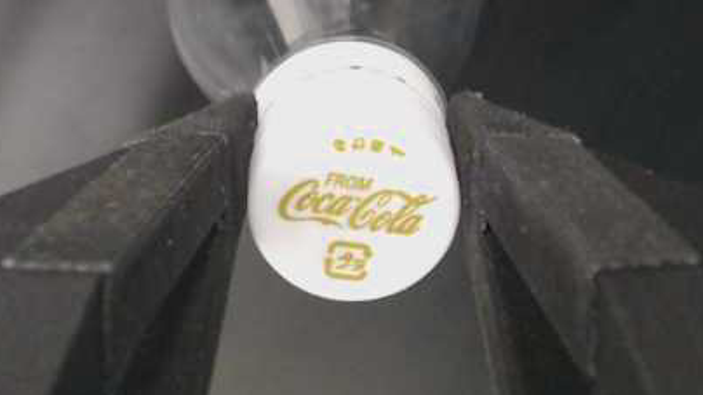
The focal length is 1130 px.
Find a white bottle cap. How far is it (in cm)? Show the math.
Position in the image: (352, 169)
Edge pixels: (354, 40), (354, 300)
Size in pixels = 300 - 40 = 260 px
Physical size ~ 3.9 cm
Depth = focal length * physical size / size in pixels = 1130 * 3.9 / 260 = 16.9 cm
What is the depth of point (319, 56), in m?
0.174
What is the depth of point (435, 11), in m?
0.202
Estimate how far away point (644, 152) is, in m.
0.369
